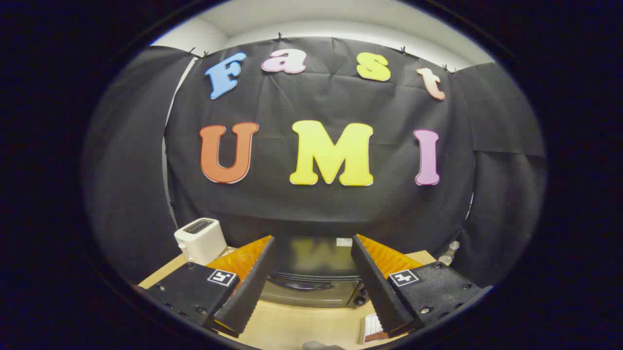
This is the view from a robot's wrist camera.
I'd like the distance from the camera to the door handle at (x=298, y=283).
The camera sees the door handle at (x=298, y=283) at a depth of 0.245 meters.
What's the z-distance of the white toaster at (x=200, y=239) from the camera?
The camera sees the white toaster at (x=200, y=239) at a depth of 0.398 meters.
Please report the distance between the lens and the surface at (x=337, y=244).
The depth of the surface at (x=337, y=244) is 0.422 meters.
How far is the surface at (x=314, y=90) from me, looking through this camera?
Measured from the camera, the surface at (x=314, y=90) is 0.618 meters away.
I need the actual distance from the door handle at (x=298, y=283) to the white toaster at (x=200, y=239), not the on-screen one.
The vector from the door handle at (x=298, y=283) to the white toaster at (x=200, y=239) has a length of 0.406 meters.
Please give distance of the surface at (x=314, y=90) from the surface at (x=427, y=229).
The surface at (x=427, y=229) lies at a distance from the surface at (x=314, y=90) of about 0.998 meters.
